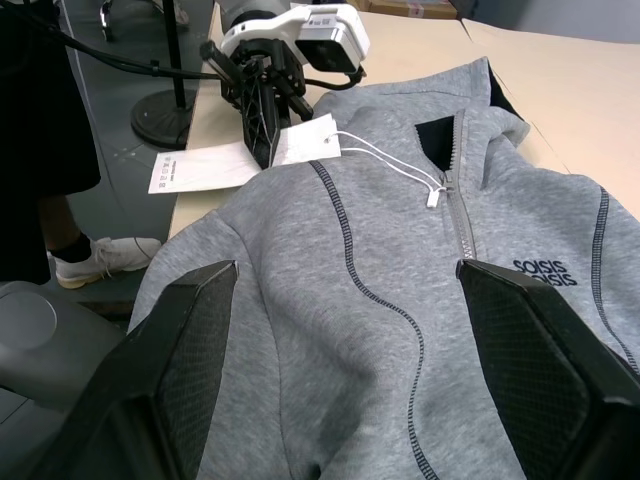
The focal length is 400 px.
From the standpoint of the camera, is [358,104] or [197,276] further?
[358,104]

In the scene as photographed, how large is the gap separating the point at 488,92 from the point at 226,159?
26.9cm

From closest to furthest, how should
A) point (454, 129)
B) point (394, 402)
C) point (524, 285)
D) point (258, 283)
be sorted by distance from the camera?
point (524, 285) → point (394, 402) → point (258, 283) → point (454, 129)

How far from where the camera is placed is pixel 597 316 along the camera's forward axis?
0.815 ft

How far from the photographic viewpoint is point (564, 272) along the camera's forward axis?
0.880 feet

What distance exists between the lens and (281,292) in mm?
208

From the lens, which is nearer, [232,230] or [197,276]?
[197,276]

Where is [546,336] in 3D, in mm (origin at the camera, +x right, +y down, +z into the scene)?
(38, 16, 65)

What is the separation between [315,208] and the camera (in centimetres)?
23.0

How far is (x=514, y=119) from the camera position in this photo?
13.57 inches

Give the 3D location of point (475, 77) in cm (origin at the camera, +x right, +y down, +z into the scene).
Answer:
(16.9, -17.2, 41.5)

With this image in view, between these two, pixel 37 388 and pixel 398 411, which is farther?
pixel 37 388

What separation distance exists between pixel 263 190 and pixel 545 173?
0.209 m

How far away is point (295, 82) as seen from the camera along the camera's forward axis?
314 millimetres

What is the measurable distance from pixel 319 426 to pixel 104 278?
1043 millimetres

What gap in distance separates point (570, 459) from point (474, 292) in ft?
0.134

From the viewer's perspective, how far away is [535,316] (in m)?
0.069

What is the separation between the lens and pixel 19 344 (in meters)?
0.326

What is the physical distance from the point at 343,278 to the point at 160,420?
164mm

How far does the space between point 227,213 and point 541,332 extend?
0.215 meters

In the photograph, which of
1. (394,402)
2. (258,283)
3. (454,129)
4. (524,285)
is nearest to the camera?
(524,285)

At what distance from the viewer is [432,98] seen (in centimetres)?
37.7

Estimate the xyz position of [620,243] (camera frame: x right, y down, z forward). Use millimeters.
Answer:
(211, 2, 272)
